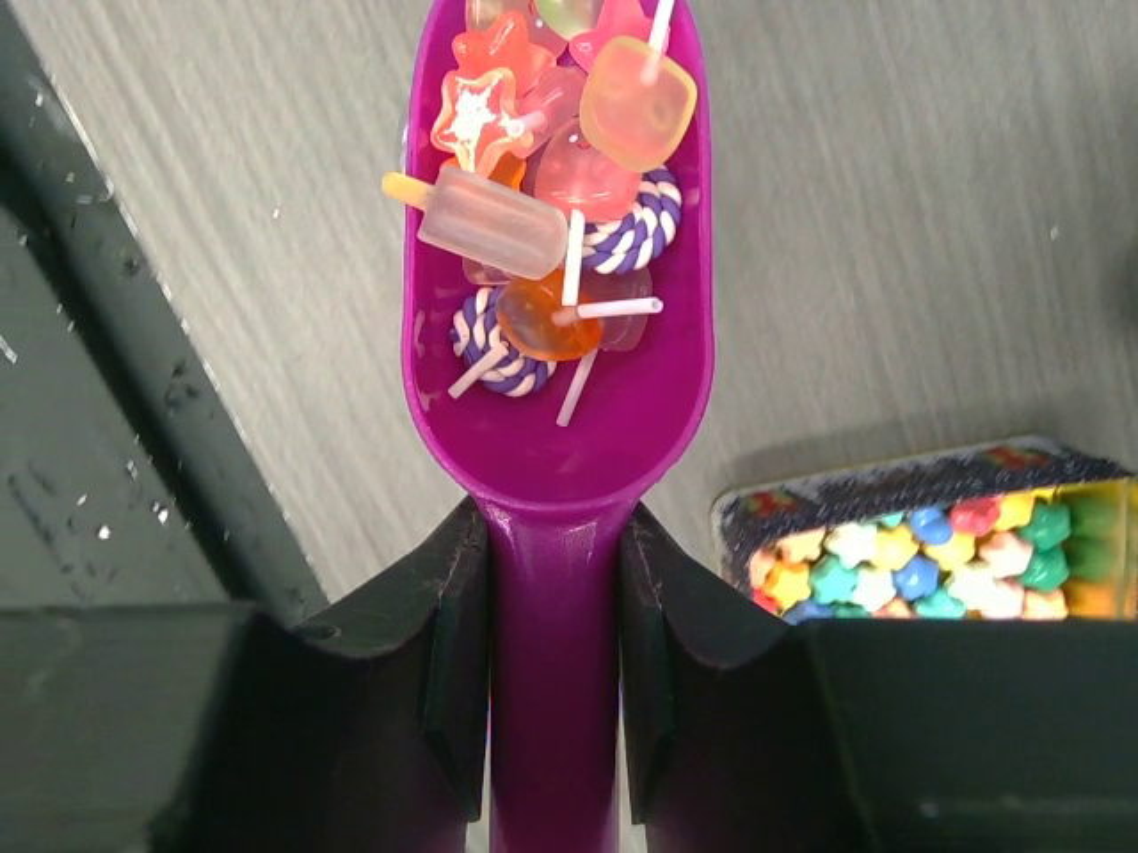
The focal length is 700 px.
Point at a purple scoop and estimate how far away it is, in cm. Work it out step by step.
Location: (555, 489)
Edges: (416, 426), (696, 426)
Size in pixels = 696 − 416 = 280 px
Real size ≈ 4.9 cm
Depth = focal length × real size ÷ size in pixels = 700 × 4.9 ÷ 280 = 12.3 cm
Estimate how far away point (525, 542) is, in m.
0.12
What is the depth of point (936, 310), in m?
0.31
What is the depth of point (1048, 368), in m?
0.32
